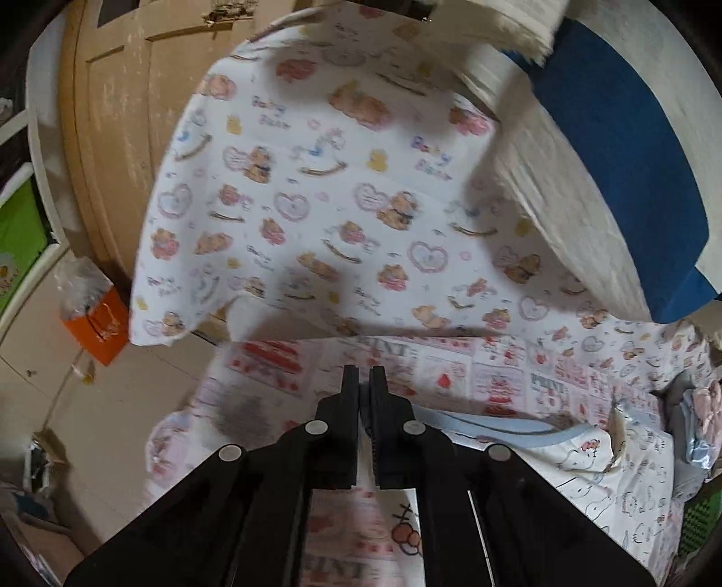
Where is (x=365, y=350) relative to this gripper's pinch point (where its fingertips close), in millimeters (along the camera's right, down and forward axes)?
(5, 1, 73)

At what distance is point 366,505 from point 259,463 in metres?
0.097

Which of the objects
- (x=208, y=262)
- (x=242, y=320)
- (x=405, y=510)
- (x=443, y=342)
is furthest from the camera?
(x=242, y=320)

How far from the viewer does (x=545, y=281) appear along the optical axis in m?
0.218

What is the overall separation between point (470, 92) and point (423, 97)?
55 mm

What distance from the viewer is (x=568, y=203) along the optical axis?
113 mm

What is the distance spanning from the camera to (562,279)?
209mm

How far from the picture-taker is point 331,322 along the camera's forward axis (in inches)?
13.29

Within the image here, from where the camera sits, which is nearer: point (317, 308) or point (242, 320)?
point (317, 308)

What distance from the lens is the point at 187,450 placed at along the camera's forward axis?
11.4 cm

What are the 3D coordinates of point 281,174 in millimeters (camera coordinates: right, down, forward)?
(-66, -107, 211)

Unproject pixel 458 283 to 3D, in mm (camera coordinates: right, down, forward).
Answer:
(91, -17, 243)

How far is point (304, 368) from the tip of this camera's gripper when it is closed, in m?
0.055

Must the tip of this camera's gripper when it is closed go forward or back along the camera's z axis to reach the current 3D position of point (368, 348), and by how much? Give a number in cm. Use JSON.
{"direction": "forward", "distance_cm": 7.6}

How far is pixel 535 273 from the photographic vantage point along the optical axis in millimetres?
218

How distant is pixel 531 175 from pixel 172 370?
96.2 cm

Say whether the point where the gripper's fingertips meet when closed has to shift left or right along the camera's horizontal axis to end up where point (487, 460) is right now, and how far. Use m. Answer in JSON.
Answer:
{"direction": "right", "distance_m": 0.035}

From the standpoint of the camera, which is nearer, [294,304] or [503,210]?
[503,210]

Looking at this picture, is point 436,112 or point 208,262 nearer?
point 436,112

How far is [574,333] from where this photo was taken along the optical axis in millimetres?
251

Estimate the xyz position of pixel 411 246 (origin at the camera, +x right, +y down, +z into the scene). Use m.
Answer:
(0.045, -0.048, 0.233)

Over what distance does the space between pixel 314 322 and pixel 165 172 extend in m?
0.246

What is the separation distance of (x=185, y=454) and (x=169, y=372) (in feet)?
2.626

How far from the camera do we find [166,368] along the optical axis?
0.715 meters

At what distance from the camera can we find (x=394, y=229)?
0.227 metres

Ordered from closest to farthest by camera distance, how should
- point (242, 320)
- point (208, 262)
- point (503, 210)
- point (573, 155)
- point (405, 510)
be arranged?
point (573, 155), point (405, 510), point (503, 210), point (208, 262), point (242, 320)

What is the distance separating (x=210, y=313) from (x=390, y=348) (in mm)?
232
